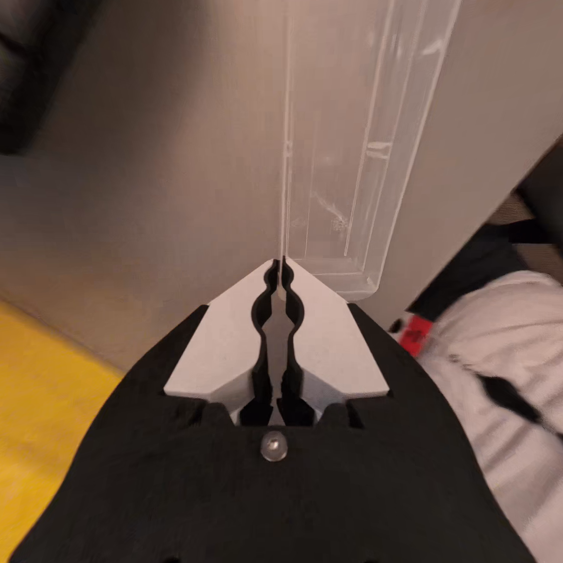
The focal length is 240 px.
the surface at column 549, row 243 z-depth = 37 cm.
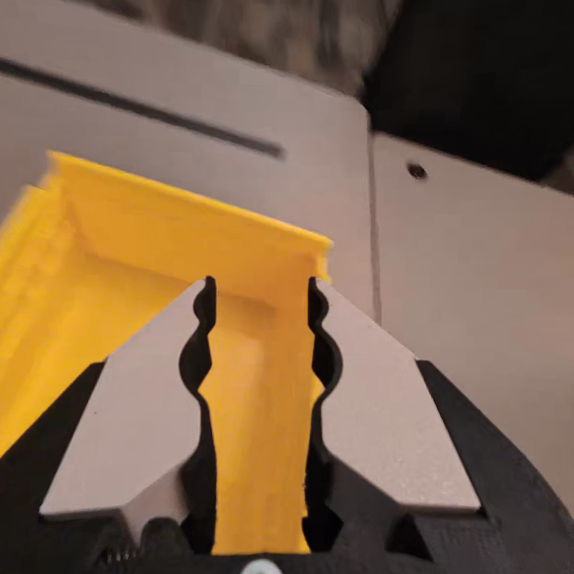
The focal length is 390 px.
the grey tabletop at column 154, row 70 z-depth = 52 cm.
